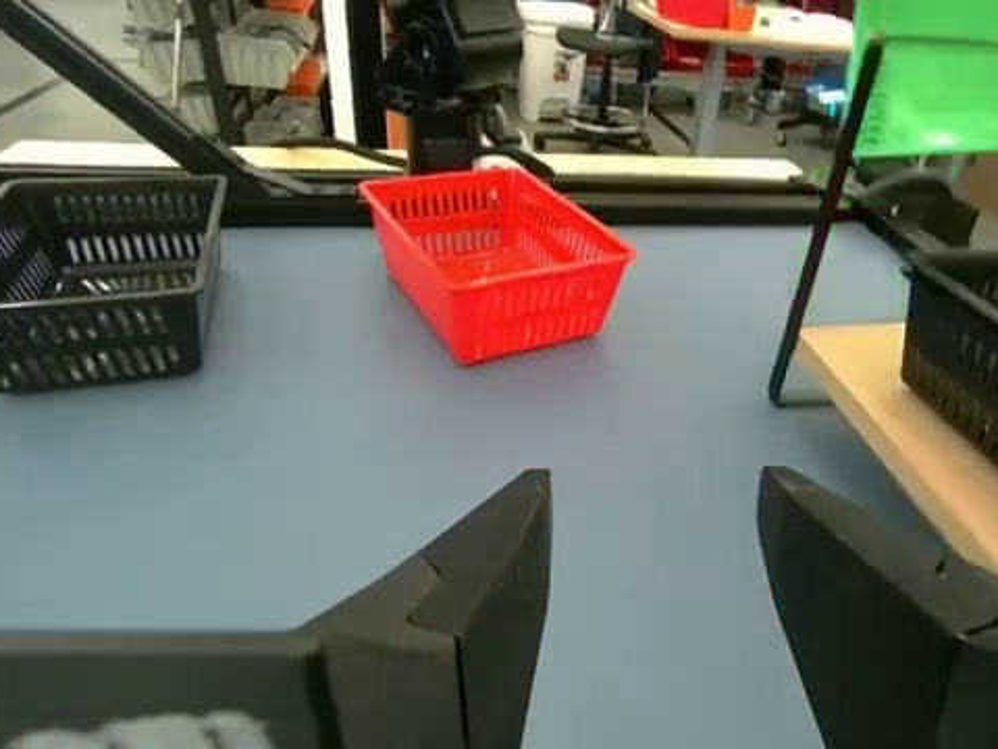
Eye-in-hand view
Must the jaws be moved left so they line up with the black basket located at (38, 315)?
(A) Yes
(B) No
A
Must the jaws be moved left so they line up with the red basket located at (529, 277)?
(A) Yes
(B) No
A
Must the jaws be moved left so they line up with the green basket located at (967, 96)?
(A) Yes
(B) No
B
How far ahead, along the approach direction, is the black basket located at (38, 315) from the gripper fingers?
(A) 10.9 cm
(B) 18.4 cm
B
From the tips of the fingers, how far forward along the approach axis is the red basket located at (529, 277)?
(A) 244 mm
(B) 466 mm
A
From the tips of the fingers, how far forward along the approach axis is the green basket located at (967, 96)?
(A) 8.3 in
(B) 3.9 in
A
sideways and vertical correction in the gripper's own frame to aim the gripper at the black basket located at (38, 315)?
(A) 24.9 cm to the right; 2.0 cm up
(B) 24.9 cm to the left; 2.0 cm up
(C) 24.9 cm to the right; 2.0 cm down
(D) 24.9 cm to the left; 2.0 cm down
D
